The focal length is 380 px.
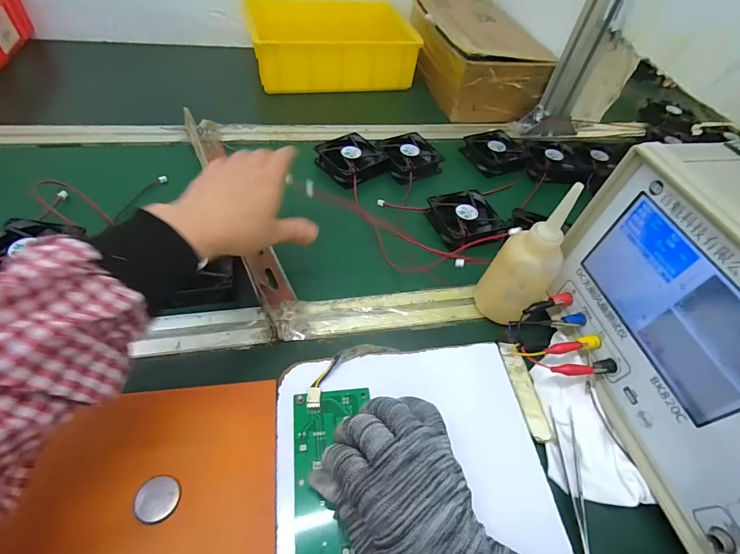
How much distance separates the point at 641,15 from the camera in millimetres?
492

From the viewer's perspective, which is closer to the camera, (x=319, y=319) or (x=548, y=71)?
(x=319, y=319)

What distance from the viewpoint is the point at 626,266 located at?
1.053 ft

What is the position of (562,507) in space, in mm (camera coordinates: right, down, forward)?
(151, 181, 296)

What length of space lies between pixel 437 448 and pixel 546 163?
49.6cm

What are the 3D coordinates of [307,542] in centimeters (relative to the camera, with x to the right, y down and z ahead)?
(-4.4, 18.5, 26.2)

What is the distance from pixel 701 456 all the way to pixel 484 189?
40.1cm

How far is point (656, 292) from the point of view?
0.977 ft

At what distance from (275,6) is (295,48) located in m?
0.161

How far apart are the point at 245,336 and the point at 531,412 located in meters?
0.280

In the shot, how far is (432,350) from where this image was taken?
1.195 ft

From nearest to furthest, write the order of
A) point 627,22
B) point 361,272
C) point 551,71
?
point 361,272, point 627,22, point 551,71

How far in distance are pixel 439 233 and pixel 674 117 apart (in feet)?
2.027

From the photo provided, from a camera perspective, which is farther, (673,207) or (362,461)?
(673,207)

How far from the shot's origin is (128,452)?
0.295m

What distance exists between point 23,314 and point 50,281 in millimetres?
20

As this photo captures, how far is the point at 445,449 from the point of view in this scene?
0.250 metres

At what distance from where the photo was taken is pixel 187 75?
76.2 centimetres

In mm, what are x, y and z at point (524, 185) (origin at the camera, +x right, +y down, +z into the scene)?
(248, -146, 605)

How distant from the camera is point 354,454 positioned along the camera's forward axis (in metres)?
0.243

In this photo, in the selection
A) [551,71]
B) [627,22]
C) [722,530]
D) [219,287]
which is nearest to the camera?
[722,530]

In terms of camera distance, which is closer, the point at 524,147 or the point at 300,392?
the point at 300,392

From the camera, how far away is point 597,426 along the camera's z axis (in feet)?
1.089
